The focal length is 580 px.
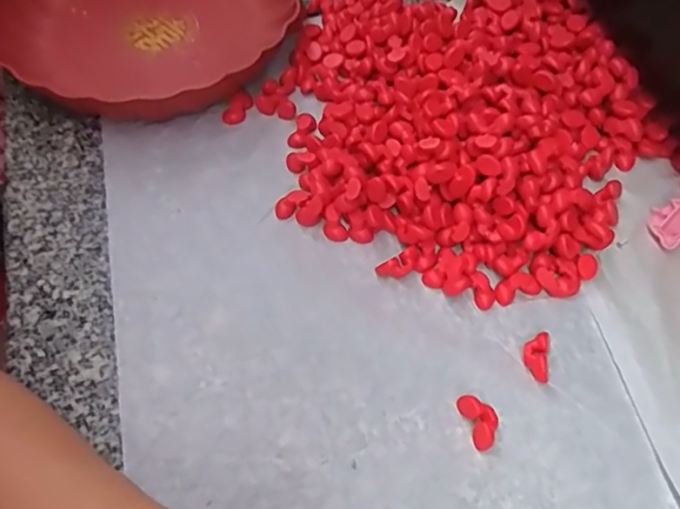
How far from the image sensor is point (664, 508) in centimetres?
32.4

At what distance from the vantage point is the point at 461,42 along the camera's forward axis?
44.2 cm

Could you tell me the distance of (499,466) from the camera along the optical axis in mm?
331

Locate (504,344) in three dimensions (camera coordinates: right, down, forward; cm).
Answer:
(10.4, 5.7, 36.8)

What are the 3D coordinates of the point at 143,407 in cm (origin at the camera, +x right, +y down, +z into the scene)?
(-11.5, 9.0, 34.0)

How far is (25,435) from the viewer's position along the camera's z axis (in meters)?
0.28

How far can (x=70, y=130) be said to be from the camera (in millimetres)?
439

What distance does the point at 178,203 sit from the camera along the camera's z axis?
40.7 cm

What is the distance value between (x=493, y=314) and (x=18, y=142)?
14.29 inches

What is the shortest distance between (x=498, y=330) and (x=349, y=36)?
261 mm

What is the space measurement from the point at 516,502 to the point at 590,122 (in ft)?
0.88

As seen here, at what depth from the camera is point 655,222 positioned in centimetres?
38.9

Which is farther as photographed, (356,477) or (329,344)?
(329,344)

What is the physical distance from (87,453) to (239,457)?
0.08 metres

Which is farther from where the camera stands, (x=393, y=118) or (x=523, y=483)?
(x=393, y=118)

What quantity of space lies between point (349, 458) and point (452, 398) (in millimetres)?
71

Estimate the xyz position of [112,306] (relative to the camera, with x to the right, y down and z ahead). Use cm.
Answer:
(-14.5, 3.3, 37.1)

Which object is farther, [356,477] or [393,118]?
[393,118]

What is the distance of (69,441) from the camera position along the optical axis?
284mm

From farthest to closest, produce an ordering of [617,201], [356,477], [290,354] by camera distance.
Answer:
[617,201], [290,354], [356,477]

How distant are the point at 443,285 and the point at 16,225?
0.29 m

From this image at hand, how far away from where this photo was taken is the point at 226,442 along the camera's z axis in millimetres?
332

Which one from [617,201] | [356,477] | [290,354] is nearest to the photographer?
[356,477]
